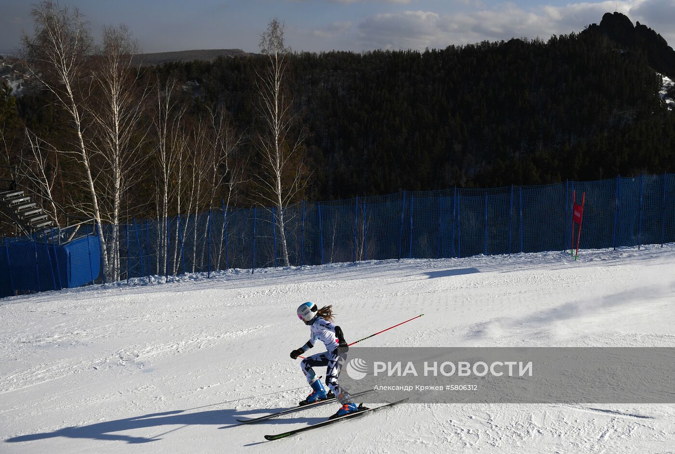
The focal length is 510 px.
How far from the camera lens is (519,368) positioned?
832 centimetres

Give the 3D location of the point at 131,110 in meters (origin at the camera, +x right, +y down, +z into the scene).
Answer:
(-9.13, -5.19, 22.61)

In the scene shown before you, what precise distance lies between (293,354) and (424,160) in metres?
56.5

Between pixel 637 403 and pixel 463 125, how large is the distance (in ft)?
199

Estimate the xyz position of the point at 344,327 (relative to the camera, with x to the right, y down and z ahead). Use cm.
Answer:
(17, 223, 1130)

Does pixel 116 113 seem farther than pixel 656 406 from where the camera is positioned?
Yes

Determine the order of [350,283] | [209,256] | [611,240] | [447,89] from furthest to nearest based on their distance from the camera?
1. [447,89]
2. [611,240]
3. [209,256]
4. [350,283]

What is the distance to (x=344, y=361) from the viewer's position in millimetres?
9172

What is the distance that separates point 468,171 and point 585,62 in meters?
21.7

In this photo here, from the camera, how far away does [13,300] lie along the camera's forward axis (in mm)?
18859

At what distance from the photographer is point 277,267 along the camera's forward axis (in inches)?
818

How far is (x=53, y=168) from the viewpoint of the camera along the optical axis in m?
28.7

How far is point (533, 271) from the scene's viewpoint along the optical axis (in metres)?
16.0

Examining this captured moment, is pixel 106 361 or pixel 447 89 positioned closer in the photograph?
pixel 106 361

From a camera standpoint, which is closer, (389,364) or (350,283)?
(389,364)

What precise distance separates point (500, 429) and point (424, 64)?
78.4 meters

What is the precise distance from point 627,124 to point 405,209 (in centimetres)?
4309

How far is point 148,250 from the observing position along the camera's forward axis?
2050cm

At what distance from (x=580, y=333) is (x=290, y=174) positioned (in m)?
23.4

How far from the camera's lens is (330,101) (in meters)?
75.8

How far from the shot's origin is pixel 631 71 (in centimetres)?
6028

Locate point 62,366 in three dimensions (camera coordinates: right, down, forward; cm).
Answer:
(-537, 273, 998)

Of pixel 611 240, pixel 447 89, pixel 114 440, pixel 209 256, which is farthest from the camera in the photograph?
pixel 447 89
